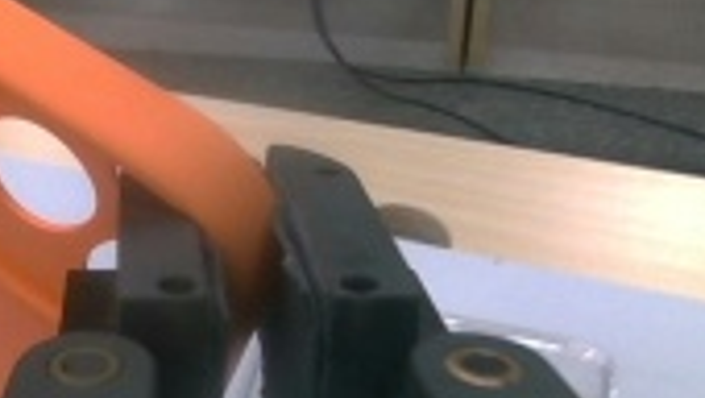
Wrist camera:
camera depth of the spot at pixel column 512, row 130: 5.4 ft.
which farther the spot at pixel column 358, row 159 or the spot at pixel column 595, row 342: The spot at pixel column 358, row 159.
further back: the spot at pixel column 665, row 283 or the spot at pixel column 503, row 39: The spot at pixel column 503, row 39.
measured depth of the spot at pixel column 205, row 2: 6.2 ft.
range to the spot at pixel column 566, row 55: 5.8 ft.
